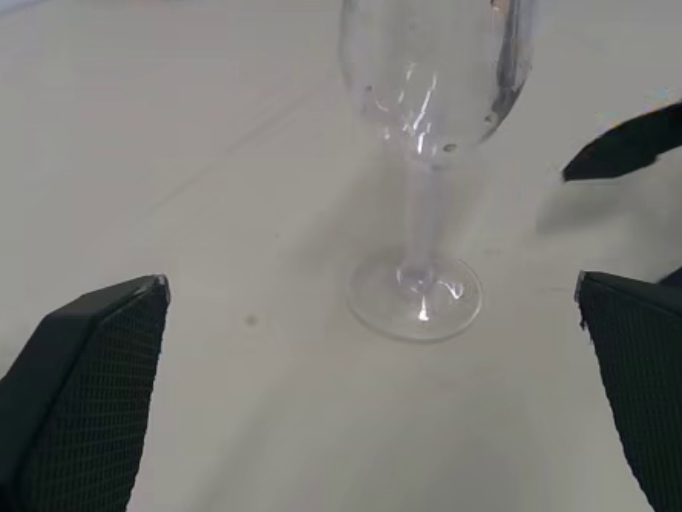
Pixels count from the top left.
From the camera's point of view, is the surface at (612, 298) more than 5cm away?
Yes.
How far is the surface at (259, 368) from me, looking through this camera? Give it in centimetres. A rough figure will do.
Around 26cm.
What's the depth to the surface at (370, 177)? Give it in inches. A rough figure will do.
Around 15in.
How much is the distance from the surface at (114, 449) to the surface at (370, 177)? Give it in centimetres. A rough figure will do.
Around 31cm.
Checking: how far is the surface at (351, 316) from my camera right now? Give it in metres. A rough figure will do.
Around 0.29m.
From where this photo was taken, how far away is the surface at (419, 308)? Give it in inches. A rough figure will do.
Around 11in.
